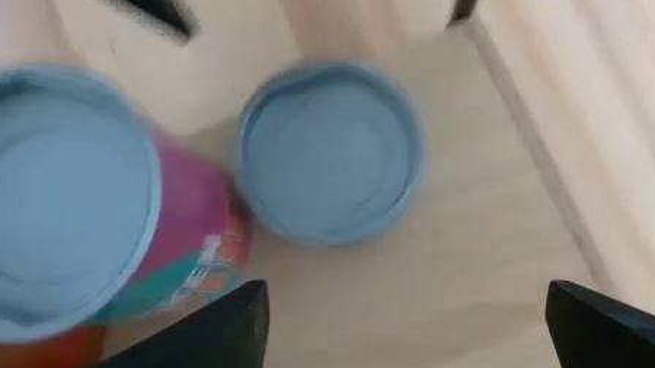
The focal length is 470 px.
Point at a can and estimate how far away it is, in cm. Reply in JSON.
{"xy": [77, 223], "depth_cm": 11.5}
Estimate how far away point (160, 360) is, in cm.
6.8
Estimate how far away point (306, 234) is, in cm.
16.9
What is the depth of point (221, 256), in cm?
16.8
